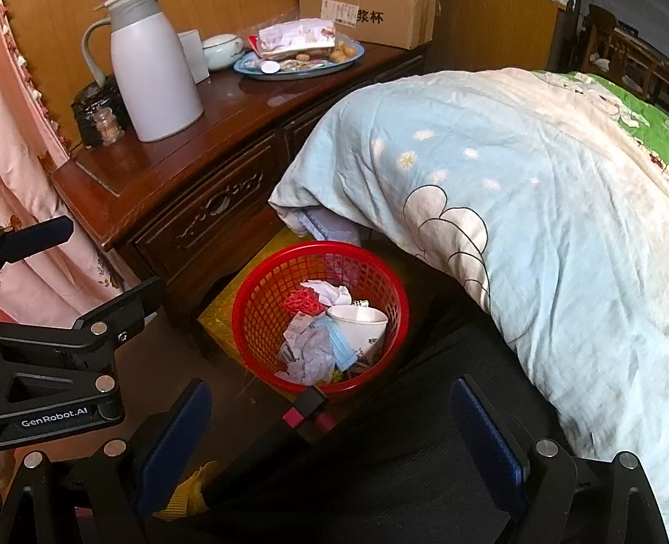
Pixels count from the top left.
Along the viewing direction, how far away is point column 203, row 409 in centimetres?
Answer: 9.6
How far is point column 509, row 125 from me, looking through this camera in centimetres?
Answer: 27.9
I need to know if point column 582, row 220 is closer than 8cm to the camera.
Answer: Nope
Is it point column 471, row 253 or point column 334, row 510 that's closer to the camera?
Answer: point column 334, row 510
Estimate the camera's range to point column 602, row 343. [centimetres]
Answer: 15.1
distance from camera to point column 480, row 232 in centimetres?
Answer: 21.4
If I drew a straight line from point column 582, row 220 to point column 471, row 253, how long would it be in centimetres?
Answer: 10.9
